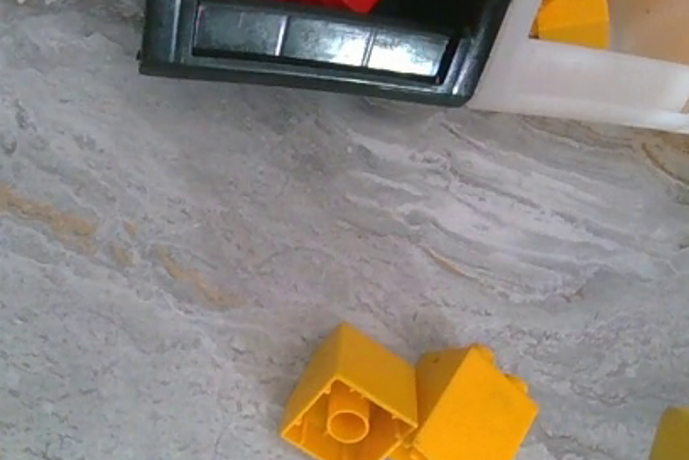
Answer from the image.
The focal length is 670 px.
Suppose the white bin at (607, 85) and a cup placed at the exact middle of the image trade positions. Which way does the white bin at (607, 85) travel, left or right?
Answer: left
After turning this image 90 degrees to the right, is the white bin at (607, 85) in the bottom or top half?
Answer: bottom
